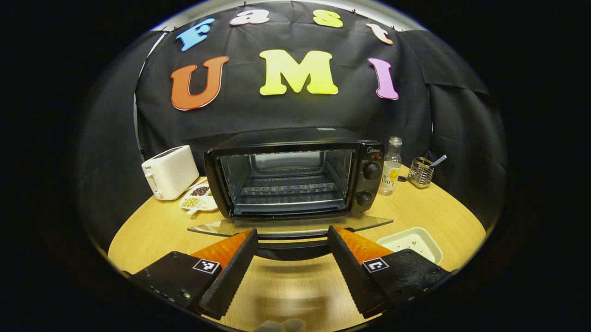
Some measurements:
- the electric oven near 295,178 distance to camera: 16.3 in
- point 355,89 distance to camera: 20.9 in
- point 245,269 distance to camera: 3.5 in
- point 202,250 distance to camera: 3.2 in
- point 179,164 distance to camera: 15.9 in
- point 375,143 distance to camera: 8.7 in
